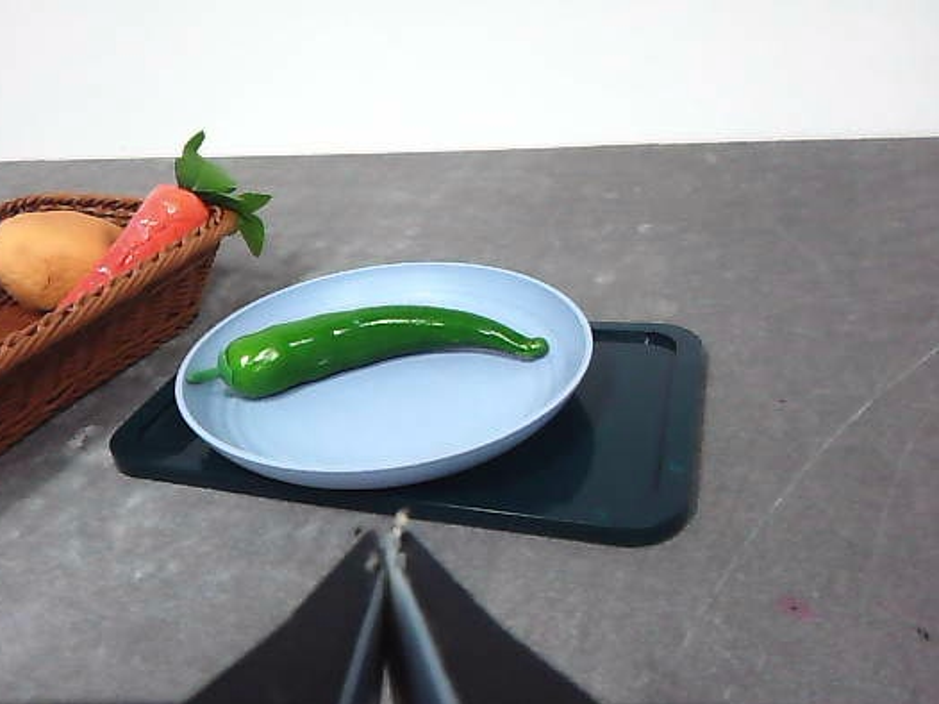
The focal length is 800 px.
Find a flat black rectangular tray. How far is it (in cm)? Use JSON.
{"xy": [641, 454], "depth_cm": 33.9}
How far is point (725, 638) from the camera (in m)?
0.26
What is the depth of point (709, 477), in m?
0.33
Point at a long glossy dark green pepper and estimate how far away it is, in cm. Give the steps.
Position in the image: (365, 343)
Endpoints: (215, 367), (506, 325)
Apparent size = √((506 − 215)² + (367 − 325)²) = 294 px
Real size ≈ 14.7 cm
Depth = focal length × real size / apparent size = 800 × 14.7 / 294 = 40.0 cm
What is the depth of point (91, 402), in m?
0.44
